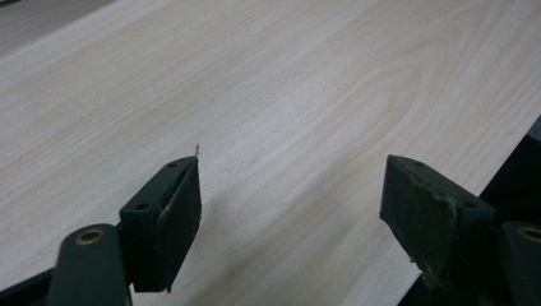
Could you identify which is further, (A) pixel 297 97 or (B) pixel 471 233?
(A) pixel 297 97

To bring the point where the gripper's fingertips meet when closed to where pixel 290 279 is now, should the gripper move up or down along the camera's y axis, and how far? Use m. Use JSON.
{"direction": "down", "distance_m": 0.042}

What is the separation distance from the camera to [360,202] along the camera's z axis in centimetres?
12.0

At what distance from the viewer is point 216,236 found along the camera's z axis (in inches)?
4.36

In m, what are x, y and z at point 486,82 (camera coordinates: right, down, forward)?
(0.123, -0.040, 0.154)

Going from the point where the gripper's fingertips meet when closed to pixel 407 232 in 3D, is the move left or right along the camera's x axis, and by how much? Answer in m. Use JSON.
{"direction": "right", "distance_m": 0.030}

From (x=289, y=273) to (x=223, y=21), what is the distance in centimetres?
14.0

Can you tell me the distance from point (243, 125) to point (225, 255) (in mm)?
59

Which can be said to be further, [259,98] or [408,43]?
[408,43]

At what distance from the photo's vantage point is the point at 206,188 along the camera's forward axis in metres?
0.119

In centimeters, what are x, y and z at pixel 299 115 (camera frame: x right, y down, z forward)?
(1.5, -1.8, 13.7)

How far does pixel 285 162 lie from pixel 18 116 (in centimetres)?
12.6

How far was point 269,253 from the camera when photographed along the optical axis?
0.109 meters

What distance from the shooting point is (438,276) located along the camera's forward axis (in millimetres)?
68

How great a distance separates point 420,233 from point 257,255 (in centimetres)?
6.0

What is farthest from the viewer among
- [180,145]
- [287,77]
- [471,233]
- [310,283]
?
[287,77]

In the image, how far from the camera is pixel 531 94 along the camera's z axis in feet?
0.501

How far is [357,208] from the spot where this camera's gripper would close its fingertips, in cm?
3.3

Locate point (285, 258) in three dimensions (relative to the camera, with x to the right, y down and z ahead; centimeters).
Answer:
(0.6, 4.2, 10.9)

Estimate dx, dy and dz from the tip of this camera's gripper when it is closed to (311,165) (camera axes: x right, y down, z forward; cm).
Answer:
(0.9, -0.1, 1.4)

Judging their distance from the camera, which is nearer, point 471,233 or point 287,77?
point 471,233

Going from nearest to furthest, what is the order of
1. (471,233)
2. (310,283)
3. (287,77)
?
(471,233) → (310,283) → (287,77)

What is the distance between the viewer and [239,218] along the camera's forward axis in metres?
0.114

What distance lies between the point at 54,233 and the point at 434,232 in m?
0.133

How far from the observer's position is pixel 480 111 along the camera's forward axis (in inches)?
5.74

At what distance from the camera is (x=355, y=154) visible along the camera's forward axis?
0.130m
